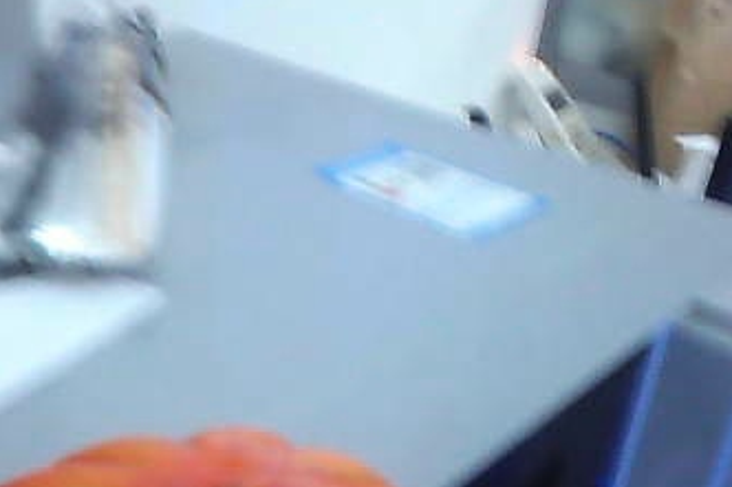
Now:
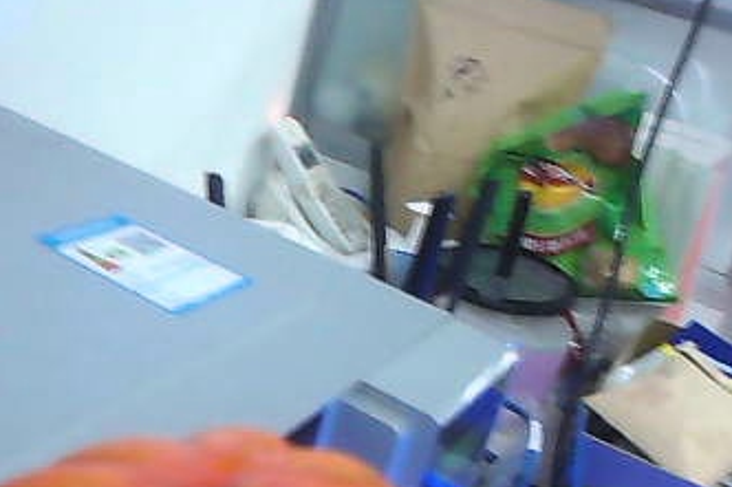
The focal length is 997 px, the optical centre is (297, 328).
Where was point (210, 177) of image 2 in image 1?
[471, 114]
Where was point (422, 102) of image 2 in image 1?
[684, 28]
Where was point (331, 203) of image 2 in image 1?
[586, 149]
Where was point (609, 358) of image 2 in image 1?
out of view
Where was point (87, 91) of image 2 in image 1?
[330, 46]
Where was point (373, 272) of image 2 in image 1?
hidden
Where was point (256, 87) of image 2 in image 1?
[500, 29]
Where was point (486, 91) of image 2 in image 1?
out of view
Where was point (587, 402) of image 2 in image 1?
out of view
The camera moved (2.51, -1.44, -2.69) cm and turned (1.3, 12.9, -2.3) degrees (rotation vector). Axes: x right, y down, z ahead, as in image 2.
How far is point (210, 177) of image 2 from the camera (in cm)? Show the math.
In image 1: (471, 114)
Lens distortion: small
With the camera's turn undone = (471, 114) rotated by (-1.3, -12.9, 2.3) degrees = (252, 143)
Disparity in x = 252 − 210 = 42 px
Pixels from centre = 252 − 297 = -45 px
Depth = (focal length × move right − pixels from centre × move ahead) ÷ disparity = (997 × 2.51 − (-45) × (-2.69)) ÷ 42 = (2502.47 − 121.05) ÷ 42 = 2381.42 ÷ 42 = 56.7 cm
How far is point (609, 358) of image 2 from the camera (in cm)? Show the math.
In image 1: out of view, so can't triangulate
Estimated depth ≈ 93.5 cm
